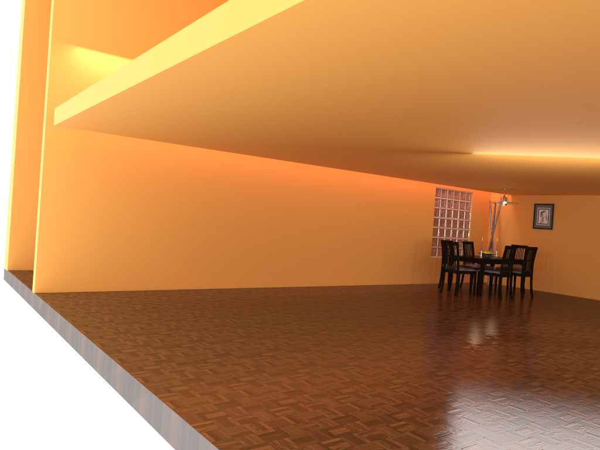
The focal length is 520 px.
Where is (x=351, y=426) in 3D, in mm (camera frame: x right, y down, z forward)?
(242, 952, 2457)

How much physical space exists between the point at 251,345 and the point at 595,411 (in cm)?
223

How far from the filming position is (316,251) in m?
7.66

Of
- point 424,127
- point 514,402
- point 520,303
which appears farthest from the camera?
point 520,303

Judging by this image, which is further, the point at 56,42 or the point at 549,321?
the point at 549,321

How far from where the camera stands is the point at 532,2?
1686 mm

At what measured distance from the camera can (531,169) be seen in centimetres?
584

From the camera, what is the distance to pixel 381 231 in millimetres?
8436

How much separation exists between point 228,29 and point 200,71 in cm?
59

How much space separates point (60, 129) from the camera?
5.53 m

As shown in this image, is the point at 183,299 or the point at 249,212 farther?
the point at 249,212

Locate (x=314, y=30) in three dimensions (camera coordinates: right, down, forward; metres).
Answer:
(0.06, -0.78, 2.07)

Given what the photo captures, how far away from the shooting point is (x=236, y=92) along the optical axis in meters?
3.20

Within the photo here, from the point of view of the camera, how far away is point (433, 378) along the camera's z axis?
3.35 meters

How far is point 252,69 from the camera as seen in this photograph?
268 cm

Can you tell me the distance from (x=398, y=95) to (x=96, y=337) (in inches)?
106

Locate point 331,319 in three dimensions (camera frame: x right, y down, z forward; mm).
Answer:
(317, 935, 5165)

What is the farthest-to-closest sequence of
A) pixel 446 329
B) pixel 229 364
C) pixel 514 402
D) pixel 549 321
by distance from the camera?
pixel 549 321 → pixel 446 329 → pixel 229 364 → pixel 514 402

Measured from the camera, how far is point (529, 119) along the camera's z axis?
3.39 meters

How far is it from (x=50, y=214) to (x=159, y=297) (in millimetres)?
1438

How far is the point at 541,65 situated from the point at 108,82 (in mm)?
2781

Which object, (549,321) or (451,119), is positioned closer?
(451,119)

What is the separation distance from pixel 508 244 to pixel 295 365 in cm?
757
